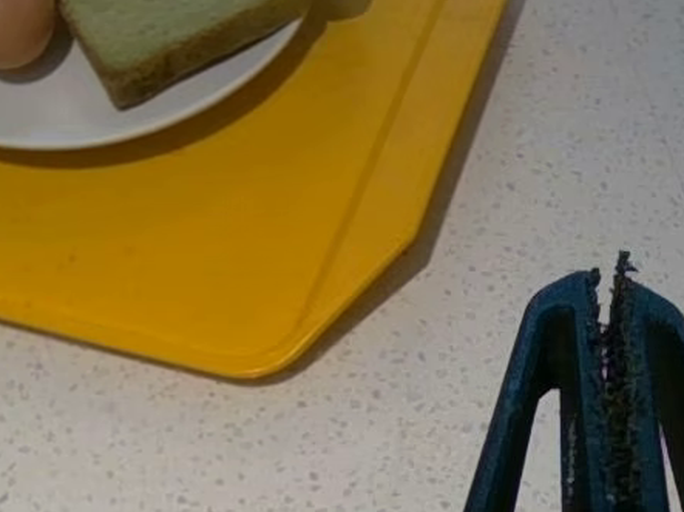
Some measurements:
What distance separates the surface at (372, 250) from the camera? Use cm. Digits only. 37.4
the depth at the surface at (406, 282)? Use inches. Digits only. 15.0
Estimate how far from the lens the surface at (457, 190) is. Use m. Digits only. 0.405
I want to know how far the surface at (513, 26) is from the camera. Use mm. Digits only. 457
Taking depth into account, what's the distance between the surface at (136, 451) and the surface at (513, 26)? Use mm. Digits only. 253
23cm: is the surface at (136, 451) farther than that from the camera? Yes.
